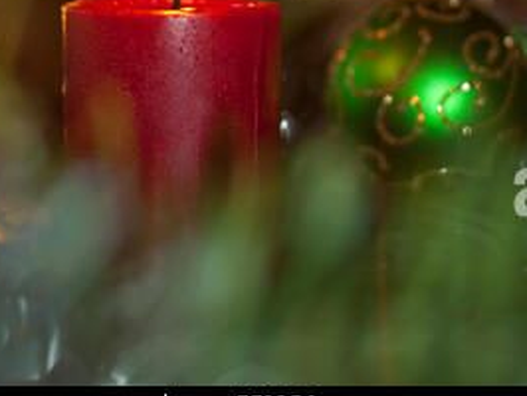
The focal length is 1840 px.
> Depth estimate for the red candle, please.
Roughly 580 mm
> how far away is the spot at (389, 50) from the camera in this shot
Roughly 657 mm
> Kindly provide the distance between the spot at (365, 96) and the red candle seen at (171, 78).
Roughly 93 mm
